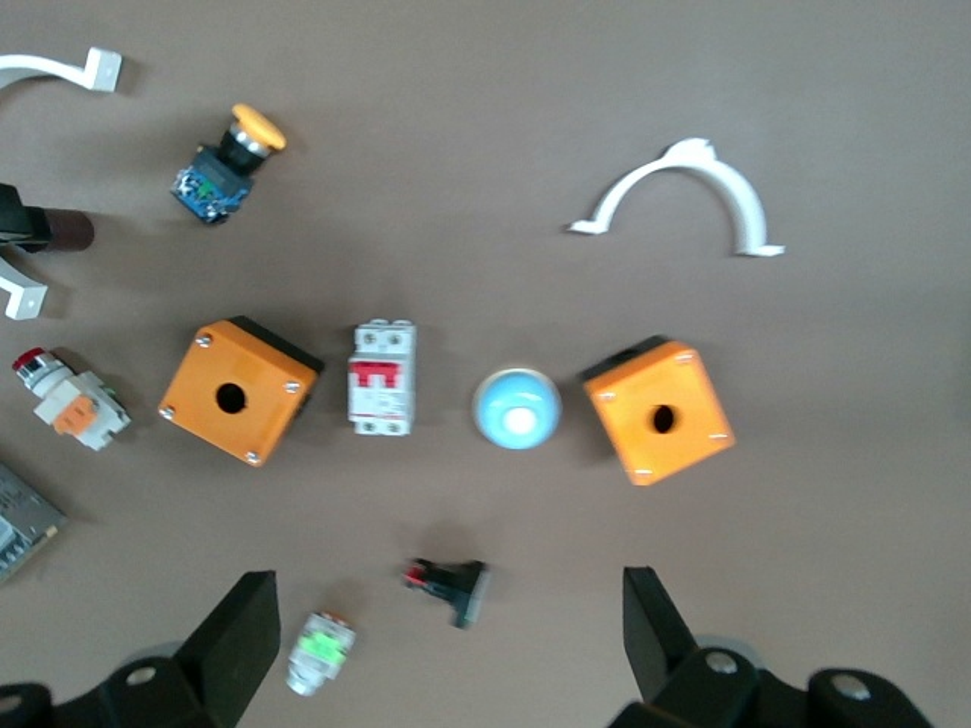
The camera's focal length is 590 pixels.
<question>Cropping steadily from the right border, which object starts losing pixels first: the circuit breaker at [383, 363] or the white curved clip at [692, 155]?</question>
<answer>the white curved clip</answer>
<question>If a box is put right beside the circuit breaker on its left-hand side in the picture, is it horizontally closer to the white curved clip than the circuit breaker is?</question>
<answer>no</answer>
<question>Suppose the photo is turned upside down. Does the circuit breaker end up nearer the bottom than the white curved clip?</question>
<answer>no</answer>
